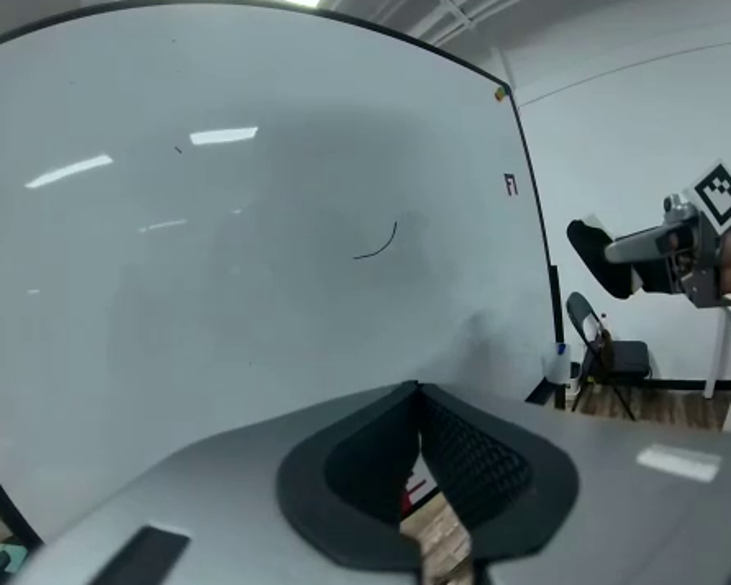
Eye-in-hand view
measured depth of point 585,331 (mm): 1146
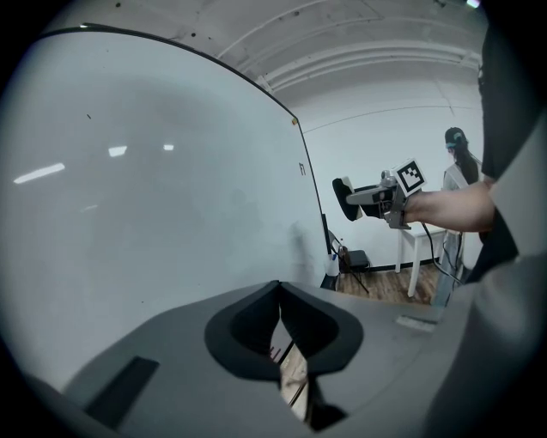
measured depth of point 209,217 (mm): 202
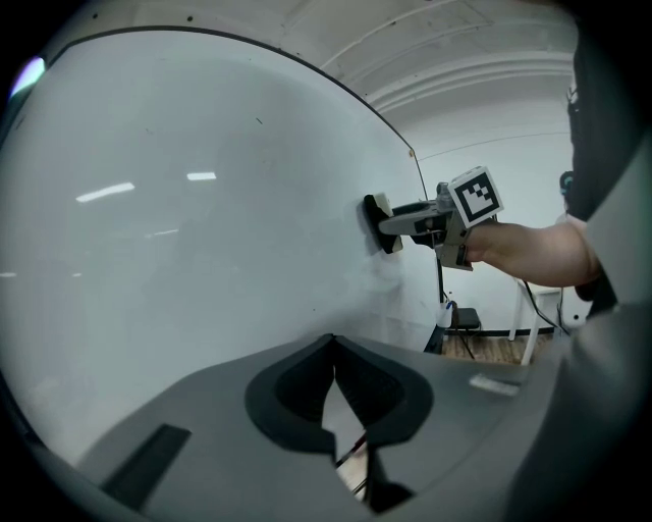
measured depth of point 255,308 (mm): 141
